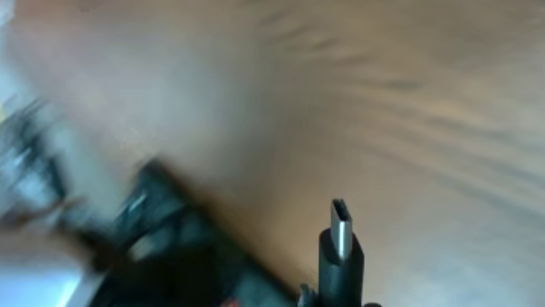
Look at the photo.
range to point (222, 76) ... 479 millimeters.
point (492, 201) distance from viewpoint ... 305 millimeters.
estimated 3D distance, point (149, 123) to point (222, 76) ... 126 millimeters.
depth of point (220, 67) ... 480 millimeters.
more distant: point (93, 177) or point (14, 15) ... Point (14, 15).
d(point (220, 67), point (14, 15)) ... 455 millimeters.
